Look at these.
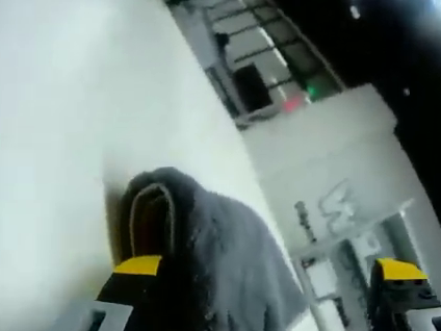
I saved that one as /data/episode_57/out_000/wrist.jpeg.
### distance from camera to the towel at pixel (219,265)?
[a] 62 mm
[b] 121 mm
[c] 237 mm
b

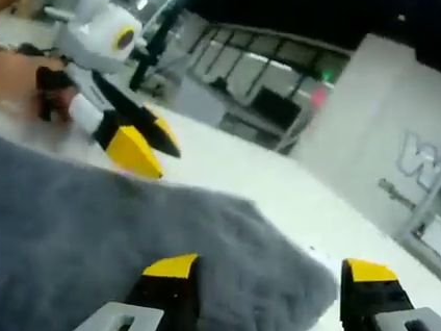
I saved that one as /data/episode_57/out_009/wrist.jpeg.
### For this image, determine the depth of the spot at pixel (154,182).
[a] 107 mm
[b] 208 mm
b

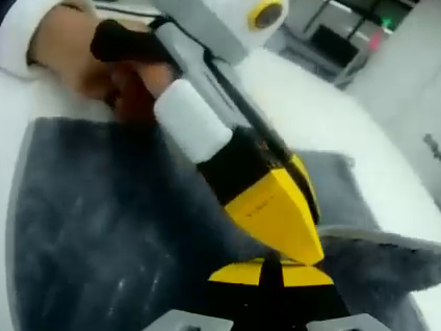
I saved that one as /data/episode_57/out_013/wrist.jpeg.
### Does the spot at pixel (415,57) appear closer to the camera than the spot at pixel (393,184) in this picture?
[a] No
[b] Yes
a

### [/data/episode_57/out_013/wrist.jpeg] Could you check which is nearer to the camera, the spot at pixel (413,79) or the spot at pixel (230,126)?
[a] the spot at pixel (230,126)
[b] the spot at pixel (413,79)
a

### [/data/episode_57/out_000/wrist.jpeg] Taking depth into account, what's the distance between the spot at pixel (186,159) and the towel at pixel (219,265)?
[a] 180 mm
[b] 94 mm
a

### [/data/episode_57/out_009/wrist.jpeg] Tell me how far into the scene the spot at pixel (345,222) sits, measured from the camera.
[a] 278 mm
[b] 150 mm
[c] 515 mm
c

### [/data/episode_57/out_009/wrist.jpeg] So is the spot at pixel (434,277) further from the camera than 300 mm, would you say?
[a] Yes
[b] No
a

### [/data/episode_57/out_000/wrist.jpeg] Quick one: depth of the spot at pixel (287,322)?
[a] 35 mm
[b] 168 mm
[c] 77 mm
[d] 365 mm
b

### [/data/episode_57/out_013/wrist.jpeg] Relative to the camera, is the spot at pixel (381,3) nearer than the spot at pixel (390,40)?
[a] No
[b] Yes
a

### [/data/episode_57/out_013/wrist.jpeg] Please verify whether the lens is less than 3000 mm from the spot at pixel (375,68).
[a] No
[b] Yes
b

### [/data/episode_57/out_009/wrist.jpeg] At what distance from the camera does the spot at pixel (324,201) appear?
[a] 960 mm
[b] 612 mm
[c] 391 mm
b

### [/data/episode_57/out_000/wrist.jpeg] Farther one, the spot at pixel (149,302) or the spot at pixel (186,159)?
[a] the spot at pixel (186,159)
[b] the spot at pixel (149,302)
a

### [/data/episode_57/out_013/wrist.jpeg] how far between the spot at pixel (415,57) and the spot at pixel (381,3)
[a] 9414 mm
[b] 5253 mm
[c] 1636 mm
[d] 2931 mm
c

